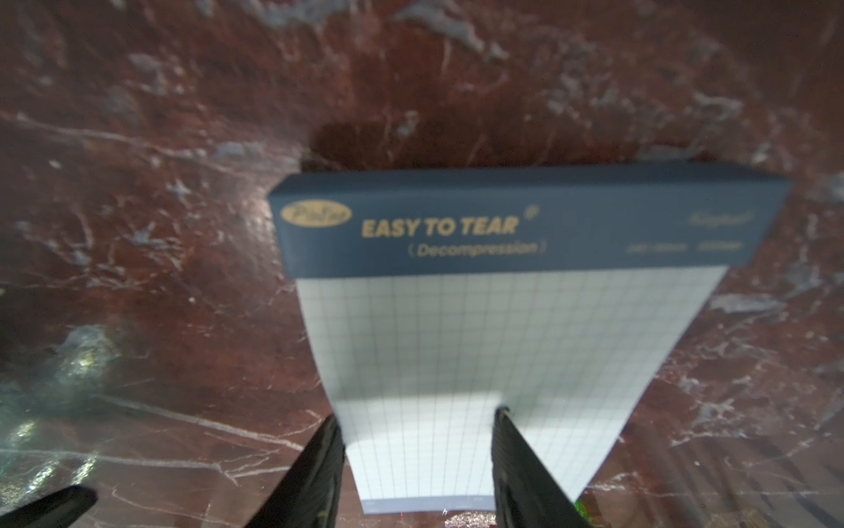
Q: Left of the end effector or right of it, where's the dark blue header at <502, 219>? Answer in JSON.
A: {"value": "right"}
Q: Relative to the gripper, how far over to the left or right is the top page at <479, 342> (cm)? Answer in JSON. Use signs: + is right.
A: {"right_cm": 1.6}
